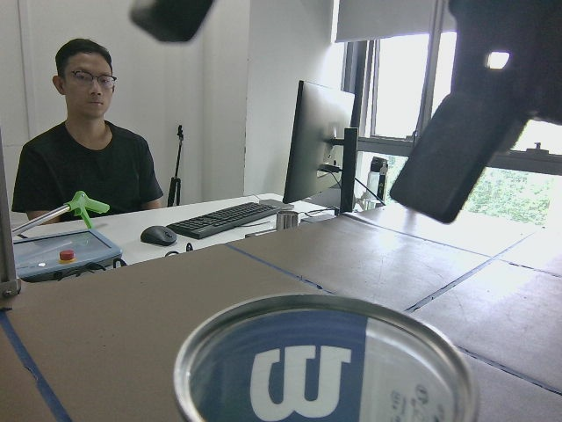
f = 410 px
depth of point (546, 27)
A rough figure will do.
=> ~18 centimeters.
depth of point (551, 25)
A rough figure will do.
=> ~18 centimeters.
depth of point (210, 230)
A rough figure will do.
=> ~121 centimeters.
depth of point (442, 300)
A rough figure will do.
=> ~64 centimeters.
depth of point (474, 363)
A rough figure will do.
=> ~47 centimeters.
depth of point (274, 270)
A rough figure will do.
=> ~73 centimeters.
